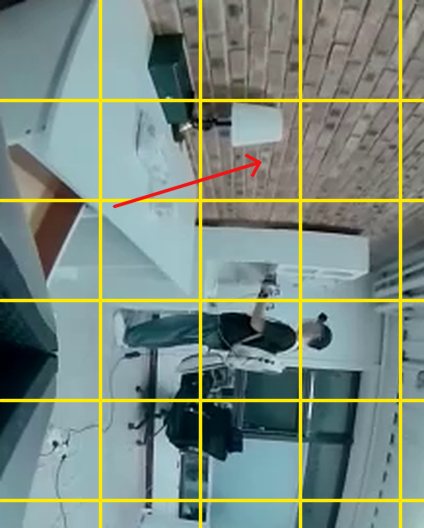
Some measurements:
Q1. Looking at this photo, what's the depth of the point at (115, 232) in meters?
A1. 1.33 m

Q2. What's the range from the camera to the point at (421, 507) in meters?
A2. 1.94 m

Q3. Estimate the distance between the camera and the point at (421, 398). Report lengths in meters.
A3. 2.57 m

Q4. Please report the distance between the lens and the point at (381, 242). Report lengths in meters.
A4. 2.43 m

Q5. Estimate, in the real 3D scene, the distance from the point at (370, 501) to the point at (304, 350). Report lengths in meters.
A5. 2.33 m

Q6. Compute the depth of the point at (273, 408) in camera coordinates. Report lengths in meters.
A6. 3.48 m

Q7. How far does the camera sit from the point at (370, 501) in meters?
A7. 2.75 m

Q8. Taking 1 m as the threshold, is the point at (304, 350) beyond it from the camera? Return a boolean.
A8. true

